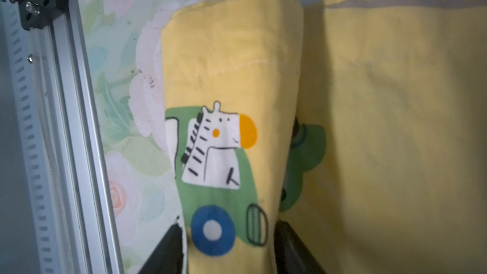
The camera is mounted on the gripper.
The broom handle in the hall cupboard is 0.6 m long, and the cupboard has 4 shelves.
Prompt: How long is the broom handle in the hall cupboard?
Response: The broom handle is 0.6 m long.

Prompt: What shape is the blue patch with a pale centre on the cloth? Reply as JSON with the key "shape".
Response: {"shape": "circle"}

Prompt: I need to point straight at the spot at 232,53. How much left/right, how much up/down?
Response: The move is 0.4cm to the right and 6.9cm up.

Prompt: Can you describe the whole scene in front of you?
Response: I see yellow fabric, part of it decorated with a cartoon animal and colourful patches, lying on a pale surface with a floral pattern. A grey metal rail or frame runs along the left side. The dark tips of my gripper show at the bottom of the view.

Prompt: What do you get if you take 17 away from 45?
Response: 28

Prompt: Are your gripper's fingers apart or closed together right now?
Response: Apart, so it's open

